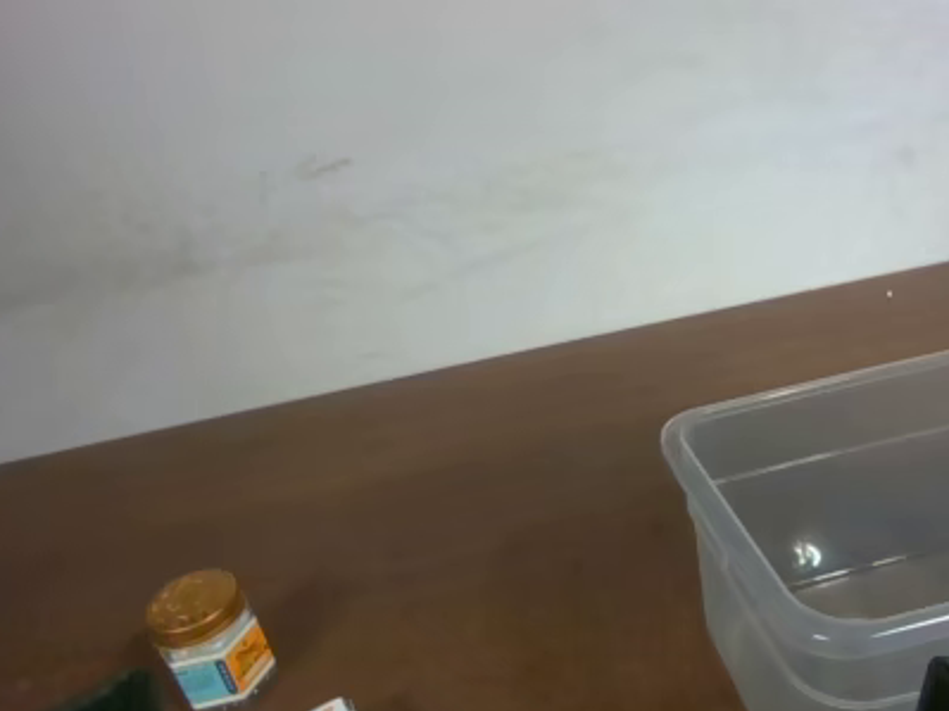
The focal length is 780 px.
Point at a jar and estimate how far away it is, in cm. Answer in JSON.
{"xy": [203, 626], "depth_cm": 31.4}
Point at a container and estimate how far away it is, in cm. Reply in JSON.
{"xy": [912, 488], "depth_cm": 33.5}
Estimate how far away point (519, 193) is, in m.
0.571
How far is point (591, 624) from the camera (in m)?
0.348
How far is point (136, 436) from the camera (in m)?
0.596
